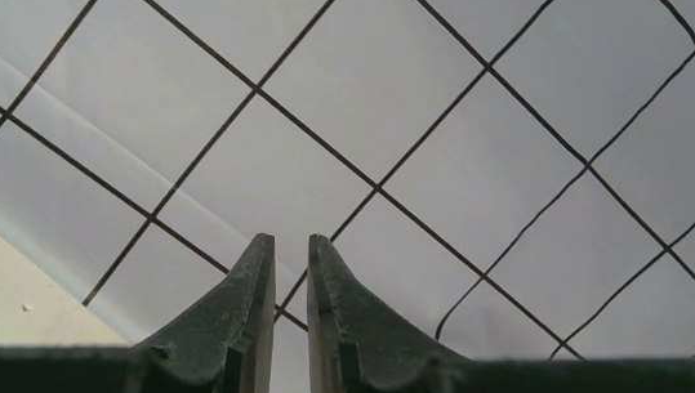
**Question:** what is distance of the surface at column 481, row 280 to the camera
Measure in inches. Answer in JSON.
**Answer:** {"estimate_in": 12.9}

**Question:** Next: depth of the surface at column 181, row 248 minus depth of the surface at column 38, row 7. Measure in inches. Answer in JSON.
**Answer:** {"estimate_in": 1.8}

**Question:** How far are the surface at column 38, row 7 and the surface at column 551, row 348 from each other (inches)? Answer in JSON.
**Answer:** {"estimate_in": 13.4}

**Question:** i need the depth for the surface at column 551, row 348
Measure in inches. Answer in JSON.
**Answer:** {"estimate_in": 14.0}

**Question:** Calculate the distance from the surface at column 481, row 280 to the surface at column 506, row 232. Measure in inches. Answer in JSON.
**Answer:** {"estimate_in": 1.2}

